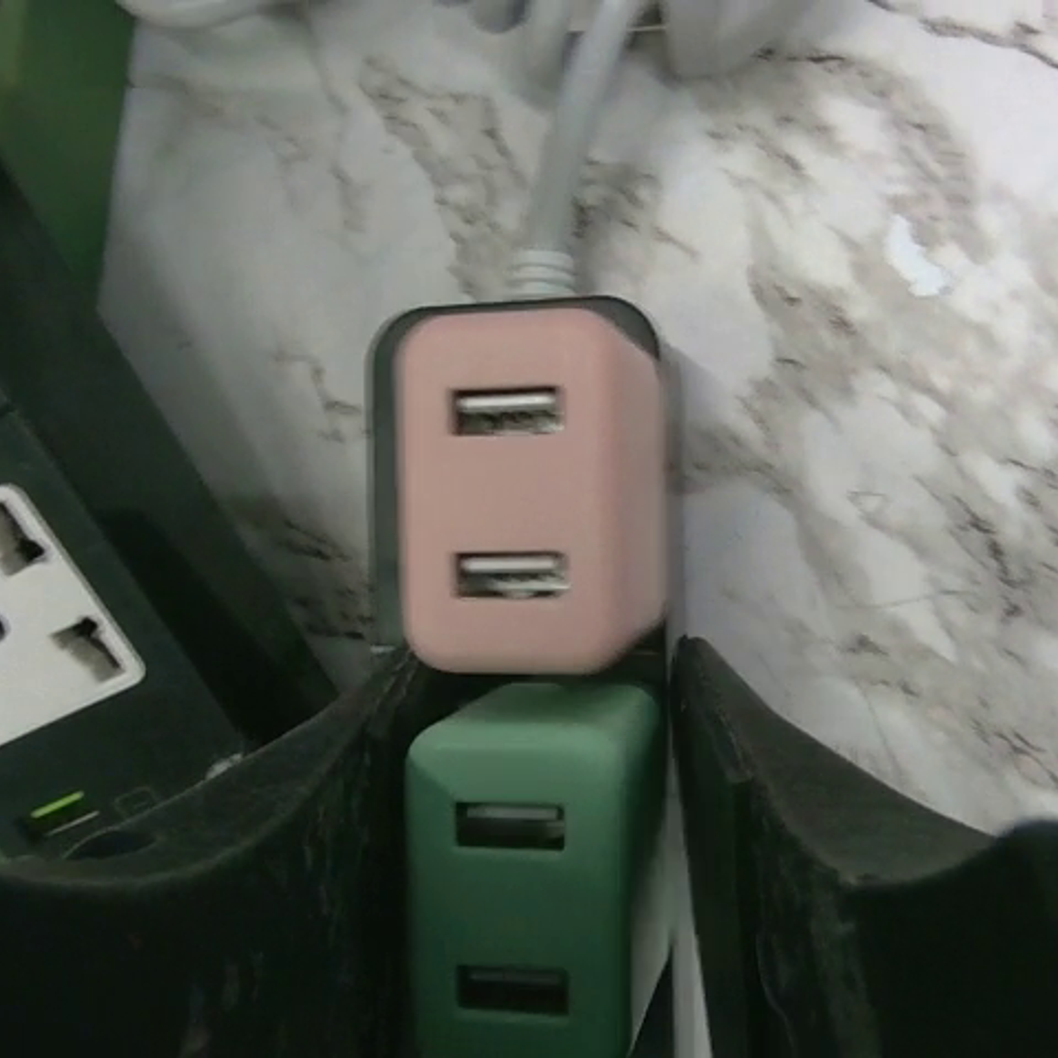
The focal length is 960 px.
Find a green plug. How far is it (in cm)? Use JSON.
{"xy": [534, 770], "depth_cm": 10.6}
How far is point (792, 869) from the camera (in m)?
0.064
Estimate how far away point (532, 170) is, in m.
0.182
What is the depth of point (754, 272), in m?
0.176
